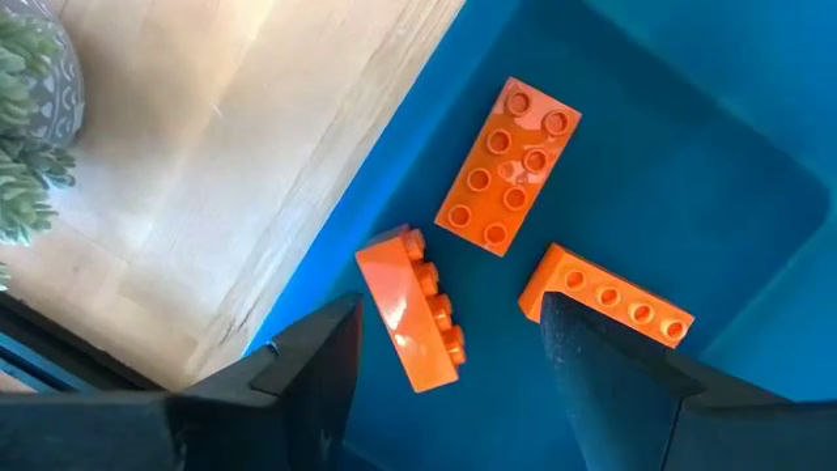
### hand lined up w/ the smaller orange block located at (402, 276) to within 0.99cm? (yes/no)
No.

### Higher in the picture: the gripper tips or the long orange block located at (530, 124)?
The long orange block located at (530, 124).

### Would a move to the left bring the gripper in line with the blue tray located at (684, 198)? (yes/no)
No.

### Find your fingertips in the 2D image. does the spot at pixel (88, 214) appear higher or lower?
Higher.

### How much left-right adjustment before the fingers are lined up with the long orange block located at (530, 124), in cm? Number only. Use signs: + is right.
3

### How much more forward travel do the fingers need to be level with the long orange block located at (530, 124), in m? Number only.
0.07

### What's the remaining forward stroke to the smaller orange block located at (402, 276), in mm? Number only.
55

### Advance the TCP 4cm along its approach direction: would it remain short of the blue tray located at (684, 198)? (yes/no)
Yes.

